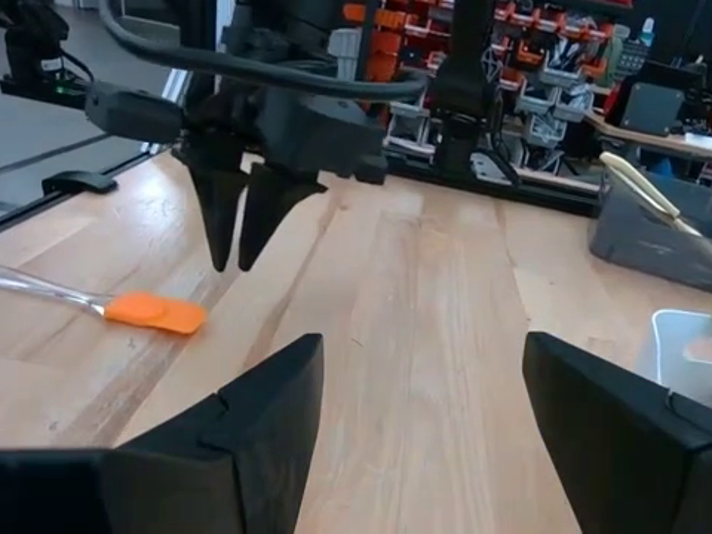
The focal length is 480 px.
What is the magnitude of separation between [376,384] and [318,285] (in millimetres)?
115

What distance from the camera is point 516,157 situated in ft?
7.02

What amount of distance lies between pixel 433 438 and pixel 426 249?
23.8cm

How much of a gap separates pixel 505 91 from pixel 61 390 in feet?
6.99

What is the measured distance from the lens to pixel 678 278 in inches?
19.71

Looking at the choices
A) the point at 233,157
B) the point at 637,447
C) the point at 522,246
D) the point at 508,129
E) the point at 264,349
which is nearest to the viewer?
the point at 637,447

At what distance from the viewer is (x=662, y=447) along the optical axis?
0.200 ft

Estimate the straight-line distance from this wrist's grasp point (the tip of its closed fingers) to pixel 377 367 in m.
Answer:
0.21

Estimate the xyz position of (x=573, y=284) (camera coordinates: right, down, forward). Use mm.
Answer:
(212, 17, 460)

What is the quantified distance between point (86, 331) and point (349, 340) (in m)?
0.16

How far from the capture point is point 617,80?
6.633 feet

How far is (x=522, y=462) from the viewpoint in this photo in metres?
0.26

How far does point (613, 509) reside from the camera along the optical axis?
7.2 centimetres

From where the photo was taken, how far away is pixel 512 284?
0.44m

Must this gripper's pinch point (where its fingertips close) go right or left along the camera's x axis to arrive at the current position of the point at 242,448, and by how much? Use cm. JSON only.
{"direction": "left", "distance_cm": 3.0}

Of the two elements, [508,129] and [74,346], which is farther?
[508,129]

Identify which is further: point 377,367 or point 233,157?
point 377,367

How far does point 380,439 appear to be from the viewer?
25.9cm

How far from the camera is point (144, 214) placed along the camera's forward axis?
443 mm

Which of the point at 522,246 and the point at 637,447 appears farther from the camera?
the point at 522,246

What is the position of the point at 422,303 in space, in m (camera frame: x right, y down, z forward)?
(0.053, 0.029, 0.386)

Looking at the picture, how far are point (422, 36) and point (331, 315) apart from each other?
2.24 m

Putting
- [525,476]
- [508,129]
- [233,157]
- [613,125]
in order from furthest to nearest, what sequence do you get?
1. [508,129]
2. [613,125]
3. [233,157]
4. [525,476]

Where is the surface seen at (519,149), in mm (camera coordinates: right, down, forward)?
(743, -533, 2153)

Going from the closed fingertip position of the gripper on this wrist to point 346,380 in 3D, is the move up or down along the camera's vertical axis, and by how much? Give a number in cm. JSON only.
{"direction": "down", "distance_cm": 5.0}

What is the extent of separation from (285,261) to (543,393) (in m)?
0.33

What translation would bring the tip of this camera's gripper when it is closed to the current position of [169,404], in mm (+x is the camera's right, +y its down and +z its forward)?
(-114, 53, 150)
